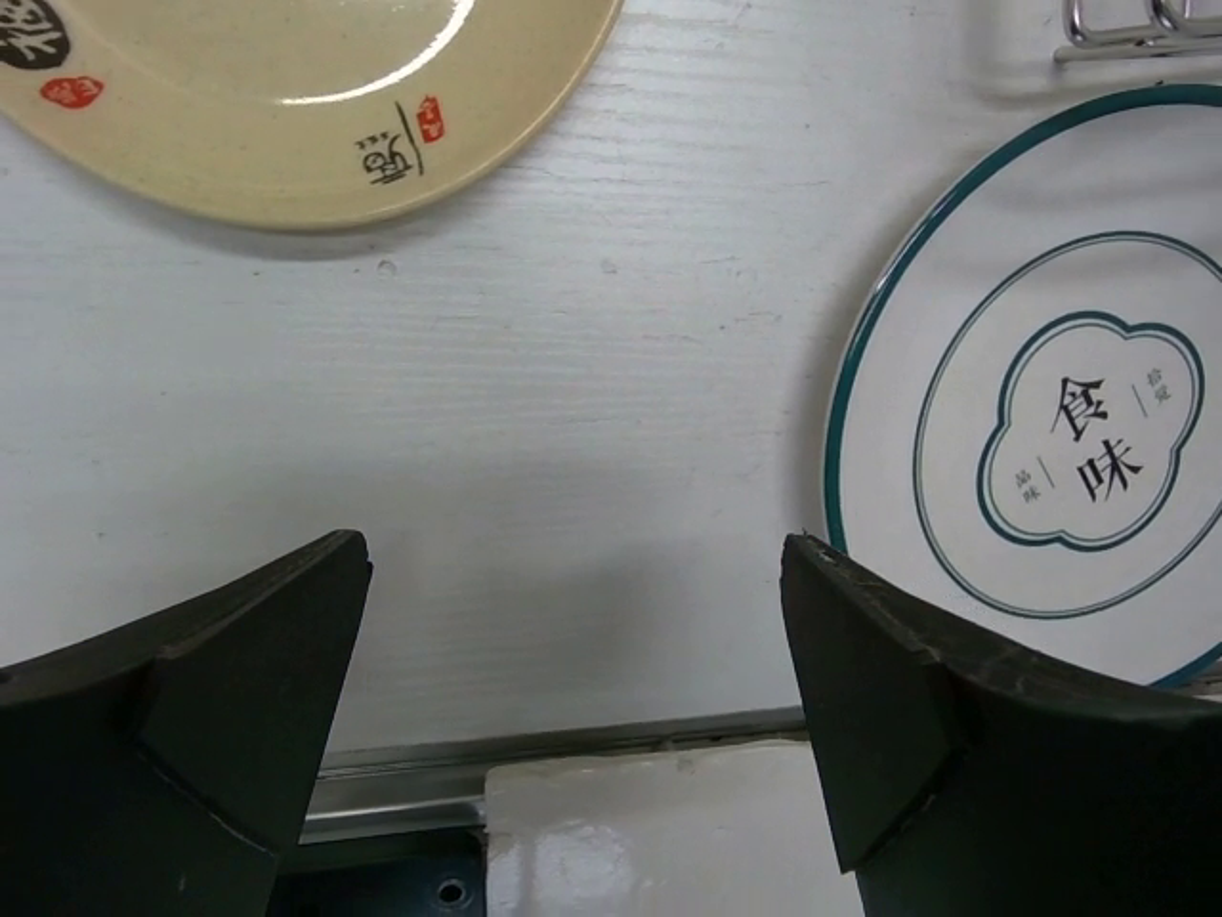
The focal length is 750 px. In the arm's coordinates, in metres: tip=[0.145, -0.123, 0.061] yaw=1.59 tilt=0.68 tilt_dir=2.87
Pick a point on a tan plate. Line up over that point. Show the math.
Tan plate: at (260, 113)
Going straight down, the gripper lands at: (534, 484)
Gap right in the picture ~ -0.058 m
Gap up in the picture ~ 0.087 m
Picture right, in the arm's axes = (cos(yaw), sin(yaw)) = (cos(1.59), sin(1.59)) = (-0.019, 1.000)
Picture up, in the arm's axes = (-sin(yaw), cos(yaw)) = (-1.000, -0.019)
Move = gap right * picture right + gap up * picture up = -0.058 * (-0.019, 1.000) + 0.087 * (-1.000, -0.019) = (-0.086, -0.060) m
Target = tip + move = (0.145, -0.123) + (-0.086, -0.060) = (0.059, -0.183) m
Length of the move = sqrt((-0.086)**2 + (-0.060)**2) = 0.105 m
Lined up before the move (within 0.02 m)? 0.105 >= 0.02, so no
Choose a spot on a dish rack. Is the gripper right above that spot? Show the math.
Dish rack: at (1177, 42)
Going straight down, the gripper lands at: (534, 484)
Gap right in the picture ~ 0.172 m
Gap up in the picture ~ 0.114 m
Picture right, in the arm's axes = (cos(yaw), sin(yaw)) = (cos(1.59), sin(1.59)) = (-0.019, 1.000)
Picture up, in the arm's axes = (-sin(yaw), cos(yaw)) = (-1.000, -0.019)
Move = gap right * picture right + gap up * picture up = 0.172 * (-0.019, 1.000) + 0.114 * (-1.000, -0.019) = (-0.117, 0.170) m
Target = tip + move = (0.145, -0.123) + (-0.117, 0.170) = (0.028, 0.047) m
Length of the move = sqrt((-0.117)**2 + 0.170**2) = 0.206 m
Lined up (within 0.02 m)? 0.206 >= 0.02, so no
